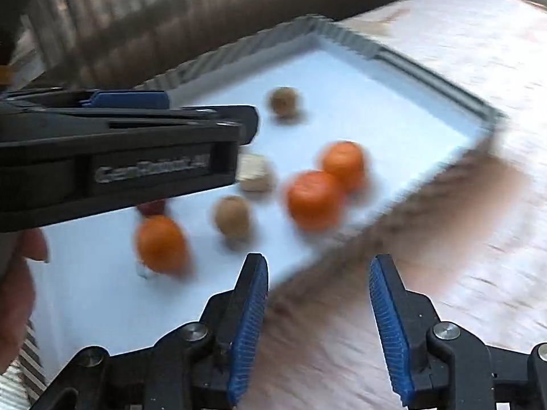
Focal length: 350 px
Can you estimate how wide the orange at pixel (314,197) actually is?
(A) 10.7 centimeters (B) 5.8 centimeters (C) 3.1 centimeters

(C)

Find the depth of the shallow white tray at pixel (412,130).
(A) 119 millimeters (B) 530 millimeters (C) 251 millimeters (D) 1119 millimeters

(C)

